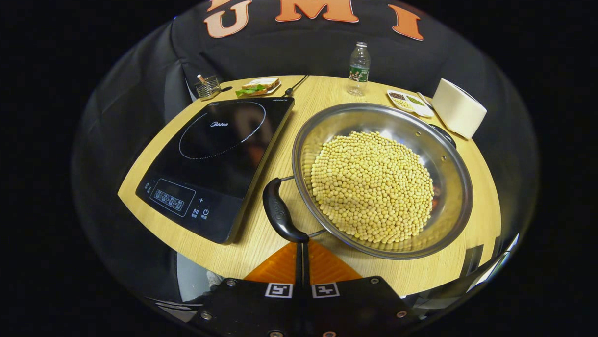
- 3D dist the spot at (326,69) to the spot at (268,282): 776 millimetres
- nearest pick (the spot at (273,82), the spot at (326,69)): the spot at (273,82)
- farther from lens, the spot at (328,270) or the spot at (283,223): the spot at (283,223)
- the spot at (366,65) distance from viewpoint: 327 millimetres
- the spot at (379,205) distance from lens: 191 millimetres
